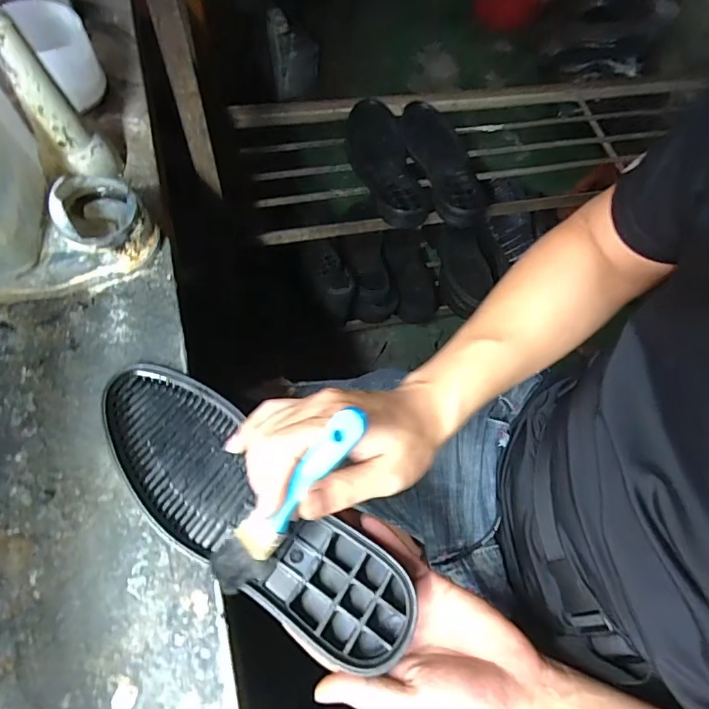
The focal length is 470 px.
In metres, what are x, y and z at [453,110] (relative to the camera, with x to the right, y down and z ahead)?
(0.200, -0.490, 0.936)

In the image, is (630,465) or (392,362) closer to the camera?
(630,465)

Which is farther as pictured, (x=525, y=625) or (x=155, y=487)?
(x=525, y=625)

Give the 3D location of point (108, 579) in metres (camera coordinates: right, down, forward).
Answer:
(-0.172, 0.158, 0.326)

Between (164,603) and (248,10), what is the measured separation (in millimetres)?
1504

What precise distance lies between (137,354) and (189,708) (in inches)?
10.25

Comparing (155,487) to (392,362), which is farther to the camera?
(392,362)

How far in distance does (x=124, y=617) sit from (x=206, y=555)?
0.066m

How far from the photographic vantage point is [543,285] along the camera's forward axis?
1.268ft

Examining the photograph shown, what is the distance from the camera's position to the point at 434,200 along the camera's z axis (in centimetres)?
77.3

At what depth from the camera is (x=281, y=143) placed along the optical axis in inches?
33.40

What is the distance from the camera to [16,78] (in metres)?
0.372

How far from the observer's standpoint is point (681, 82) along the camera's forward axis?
105.8cm

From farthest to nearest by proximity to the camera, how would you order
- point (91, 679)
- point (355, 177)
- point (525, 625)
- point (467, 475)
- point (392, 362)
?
point (392, 362), point (355, 177), point (467, 475), point (525, 625), point (91, 679)

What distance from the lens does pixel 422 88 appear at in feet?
5.839

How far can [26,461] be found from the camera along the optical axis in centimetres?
35.4

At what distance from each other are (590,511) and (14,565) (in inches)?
16.03

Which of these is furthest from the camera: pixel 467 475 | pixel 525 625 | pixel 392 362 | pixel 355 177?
pixel 392 362

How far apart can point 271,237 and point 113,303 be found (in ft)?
1.199

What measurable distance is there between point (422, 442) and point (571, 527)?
0.138m

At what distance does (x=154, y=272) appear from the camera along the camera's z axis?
0.429 metres

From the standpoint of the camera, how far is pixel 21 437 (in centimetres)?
36.2

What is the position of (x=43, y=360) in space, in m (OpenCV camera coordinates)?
(-0.259, 0.005, 0.387)
